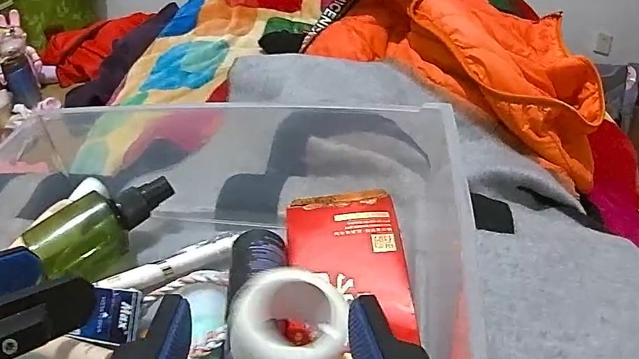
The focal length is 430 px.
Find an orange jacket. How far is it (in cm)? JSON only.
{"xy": [504, 64], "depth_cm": 37.4}
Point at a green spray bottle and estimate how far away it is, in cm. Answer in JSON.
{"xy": [86, 240], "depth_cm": 22.0}
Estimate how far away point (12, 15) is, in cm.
101.2
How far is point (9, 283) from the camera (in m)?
0.147
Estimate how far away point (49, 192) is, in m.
0.276
